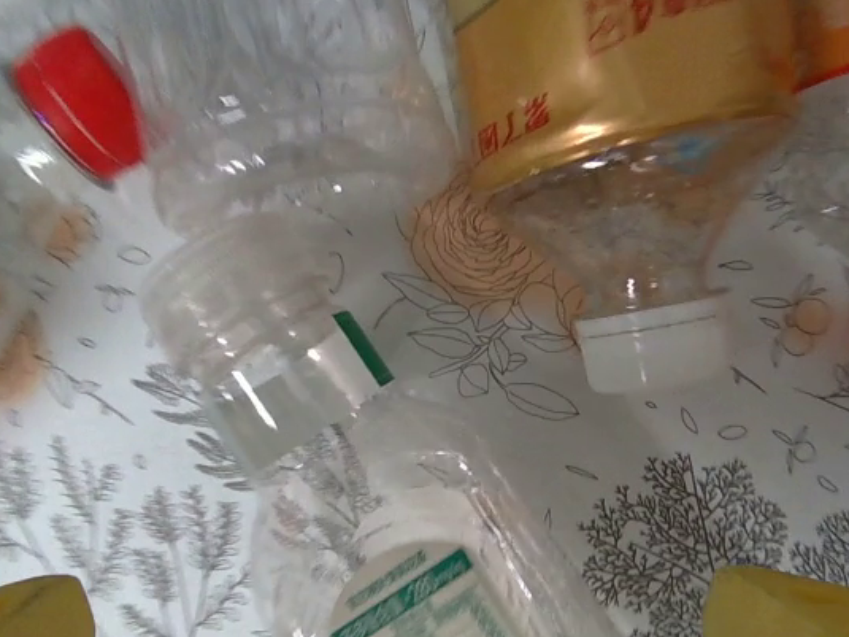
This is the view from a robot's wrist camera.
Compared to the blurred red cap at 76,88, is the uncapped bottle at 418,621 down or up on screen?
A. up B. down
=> B
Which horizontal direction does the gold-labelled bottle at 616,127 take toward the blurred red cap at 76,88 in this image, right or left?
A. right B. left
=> B
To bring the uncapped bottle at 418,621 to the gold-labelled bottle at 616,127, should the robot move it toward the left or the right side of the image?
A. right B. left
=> A
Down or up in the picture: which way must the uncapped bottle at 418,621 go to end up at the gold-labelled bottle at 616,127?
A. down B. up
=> B
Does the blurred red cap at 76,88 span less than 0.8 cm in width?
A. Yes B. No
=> B
